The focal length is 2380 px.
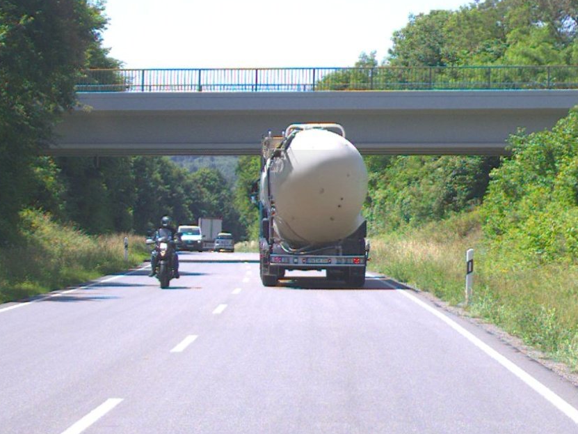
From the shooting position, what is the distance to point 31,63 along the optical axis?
74.5 m

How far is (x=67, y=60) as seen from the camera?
75.6m

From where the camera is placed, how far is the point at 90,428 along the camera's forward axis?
57.5ft

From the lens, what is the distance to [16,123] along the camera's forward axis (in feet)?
251

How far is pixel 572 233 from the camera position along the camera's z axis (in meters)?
71.2
